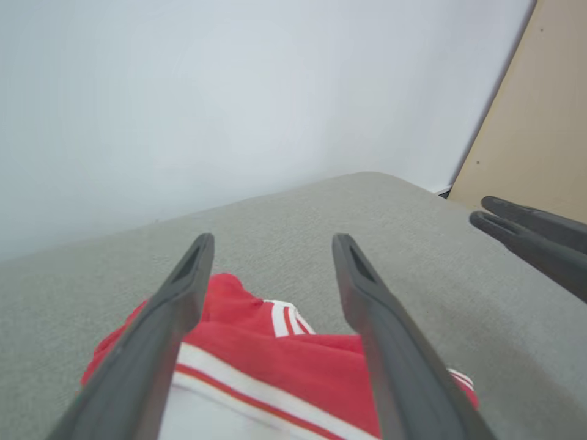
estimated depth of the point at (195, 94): 43.2cm
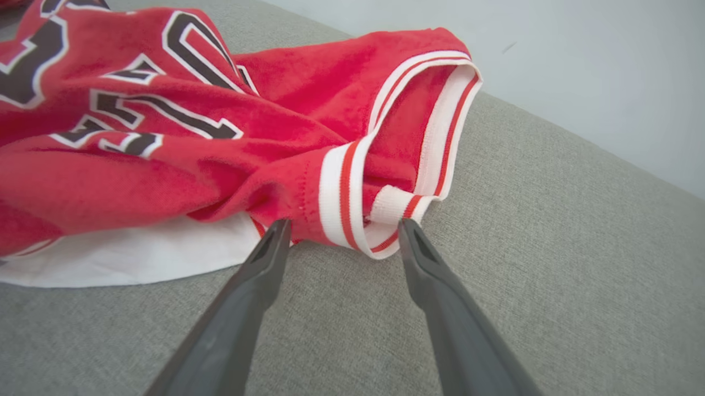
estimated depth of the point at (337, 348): 11.2cm
